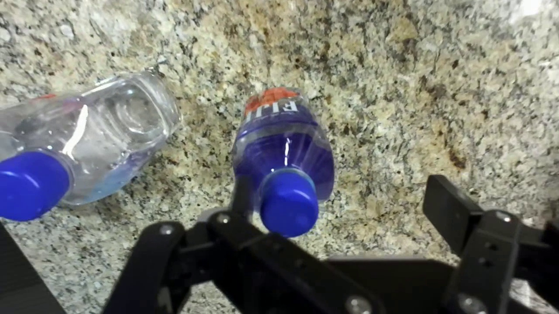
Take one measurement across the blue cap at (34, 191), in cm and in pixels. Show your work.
True size ~ 3.2 cm
Opposite edges: (34, 151), (34, 218)
Apparent size = 218 - 151 = 67 px
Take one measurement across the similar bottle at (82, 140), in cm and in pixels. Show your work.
True size ~ 6.7 cm
Opposite edges: (69, 93), (100, 198)
Apparent size = sqrt((100 - 69)**2 + (198 - 93)**2) = 109 px
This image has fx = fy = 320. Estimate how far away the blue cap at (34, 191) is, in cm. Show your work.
Distance = focal length * true size / apparent size = 320 * 3.2 / 67 = 15.3 cm
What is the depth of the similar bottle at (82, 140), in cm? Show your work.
Distance = focal length * true size / apparent size = 320 * 6.7 / 109 = 19.7 cm
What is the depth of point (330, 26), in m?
0.294
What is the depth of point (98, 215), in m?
0.360
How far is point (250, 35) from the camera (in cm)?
29.5
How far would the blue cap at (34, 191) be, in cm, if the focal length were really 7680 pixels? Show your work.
Distance = focal length * true size / apparent size = 7680 * 3.2 / 67 = 366.8 cm
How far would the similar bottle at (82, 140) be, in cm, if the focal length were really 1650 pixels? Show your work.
Distance = focal length * true size / apparent size = 1650 * 6.7 / 109 = 101.4 cm
